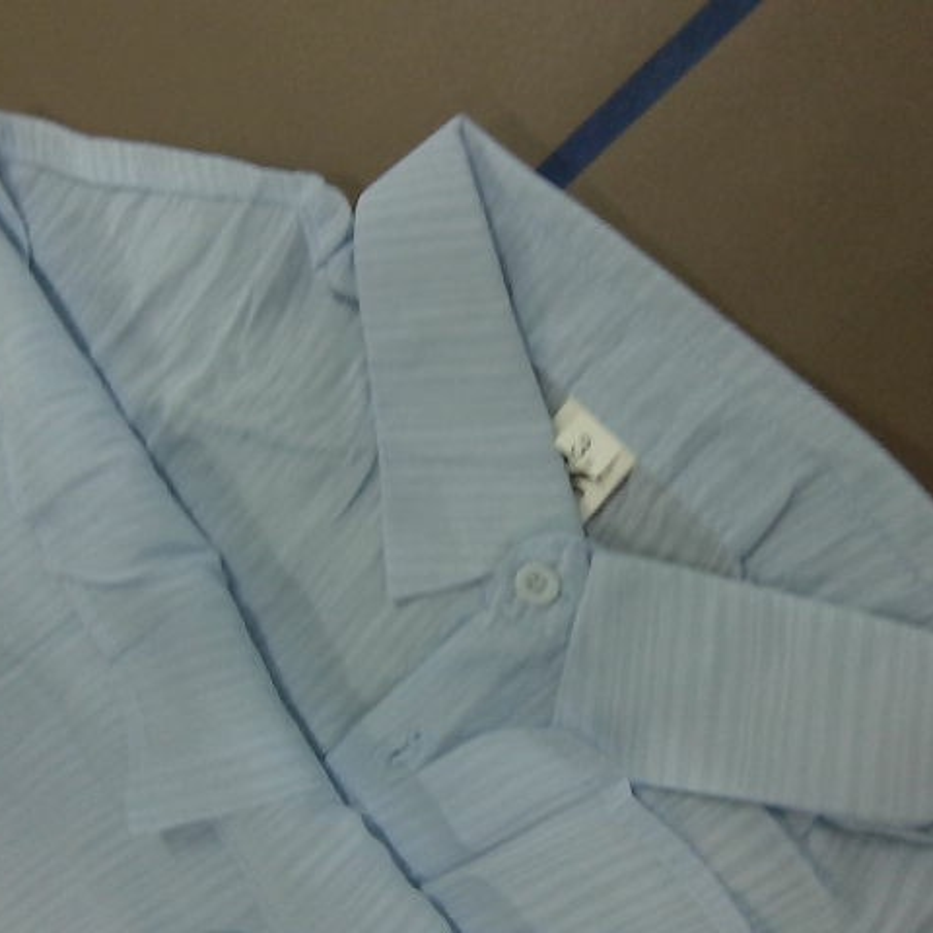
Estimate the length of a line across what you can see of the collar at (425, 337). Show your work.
Physical size ≈ 11.6 cm
Opposite edges: (383, 177), (489, 573)
Size in pixels = √((489 − 383)² + (573 − 177)²) = 410 px
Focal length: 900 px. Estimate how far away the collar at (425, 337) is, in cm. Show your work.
Depth = focal length × physical size / size in pixels = 900 × 11.6 / 410 = 25.5 cm
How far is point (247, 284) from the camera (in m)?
0.280
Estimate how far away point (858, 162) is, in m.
0.215
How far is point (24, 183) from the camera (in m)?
0.319
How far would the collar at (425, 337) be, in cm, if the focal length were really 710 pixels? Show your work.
Depth = focal length × physical size / size in pixels = 710 × 11.6 / 410 = 20.1 cm
